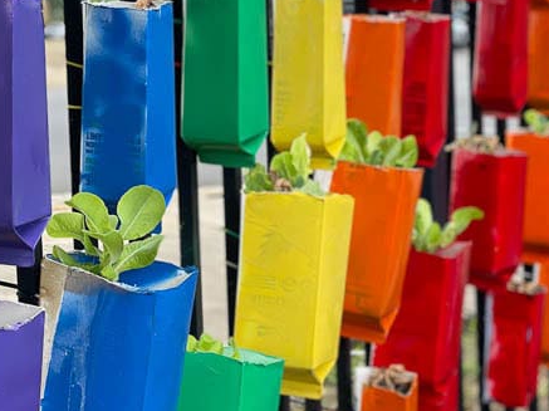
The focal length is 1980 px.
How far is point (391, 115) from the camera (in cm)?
200.8
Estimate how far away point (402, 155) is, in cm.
194.5
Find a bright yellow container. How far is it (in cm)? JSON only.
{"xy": [294, 283], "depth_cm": 181.0}
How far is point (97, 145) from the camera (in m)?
1.627
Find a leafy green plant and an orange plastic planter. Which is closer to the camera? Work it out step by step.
Leafy green plant: at (111, 231), depth ≈ 154.8 cm
Orange plastic planter: at (376, 245), depth ≈ 194.9 cm
Depths: 154.8 < 194.9
Closer: leafy green plant
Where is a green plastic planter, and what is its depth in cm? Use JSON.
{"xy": [226, 71], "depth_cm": 173.8}
